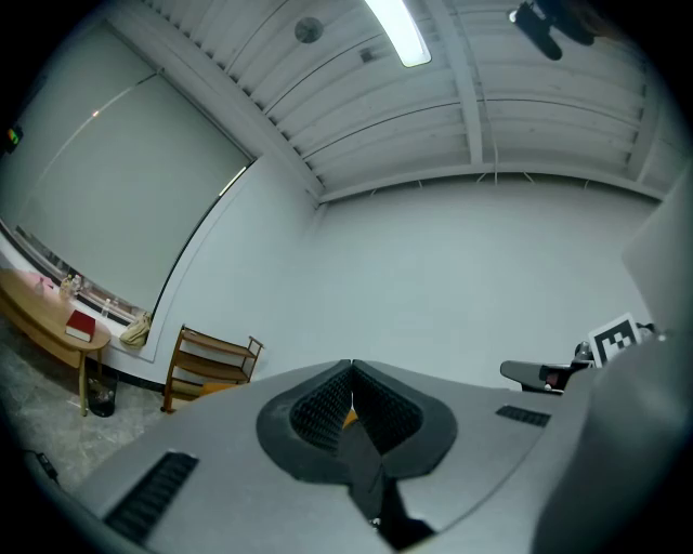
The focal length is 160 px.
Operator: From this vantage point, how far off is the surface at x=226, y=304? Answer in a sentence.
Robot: The camera is 1.31 meters from the surface at x=226, y=304.
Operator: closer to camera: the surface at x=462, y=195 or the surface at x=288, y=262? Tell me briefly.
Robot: The surface at x=462, y=195, it seems.
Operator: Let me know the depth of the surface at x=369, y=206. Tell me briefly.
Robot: About 1.74 meters from the camera.
